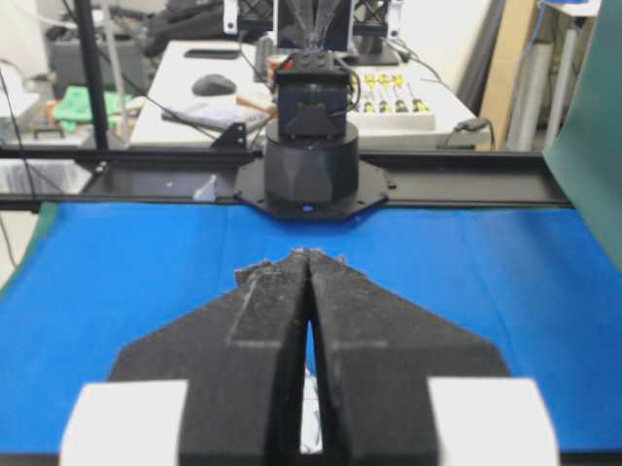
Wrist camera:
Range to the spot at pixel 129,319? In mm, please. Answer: Around 556 millimetres.
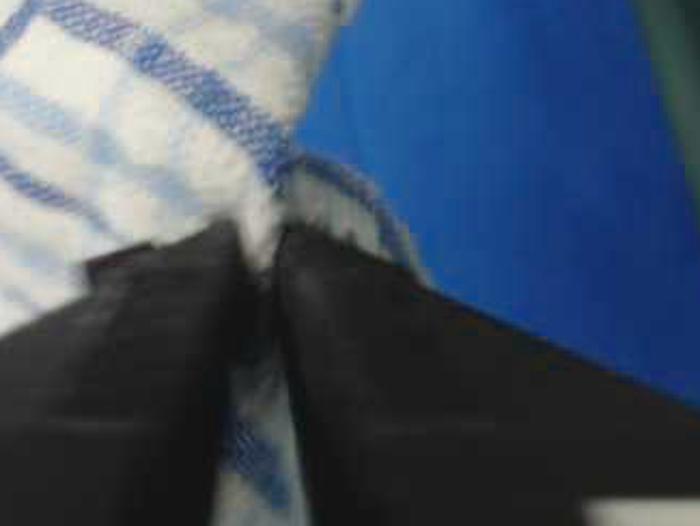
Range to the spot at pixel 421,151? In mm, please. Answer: Around 571 millimetres.
